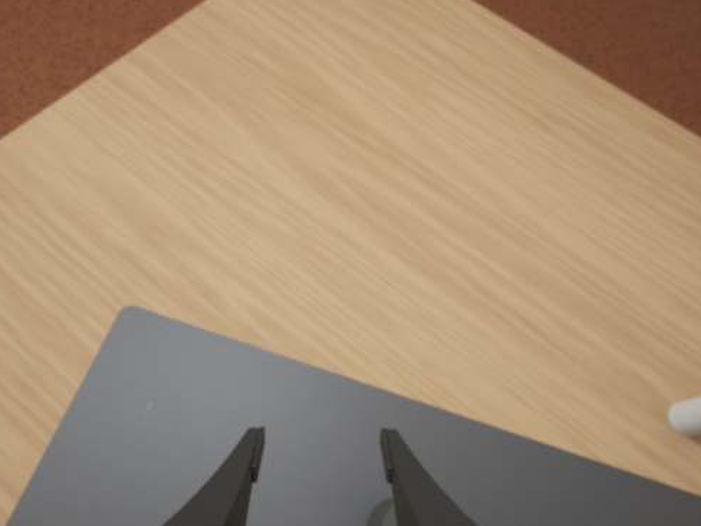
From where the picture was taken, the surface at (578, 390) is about 43.8 cm away.
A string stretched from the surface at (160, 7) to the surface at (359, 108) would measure 131.4 cm.
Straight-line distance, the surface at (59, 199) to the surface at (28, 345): 13.6 cm.
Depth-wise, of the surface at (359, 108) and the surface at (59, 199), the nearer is the surface at (59, 199).
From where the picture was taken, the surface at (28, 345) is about 39.6 cm away.
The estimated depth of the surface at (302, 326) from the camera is 43.2 cm.
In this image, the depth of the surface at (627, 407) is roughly 43.7 cm.
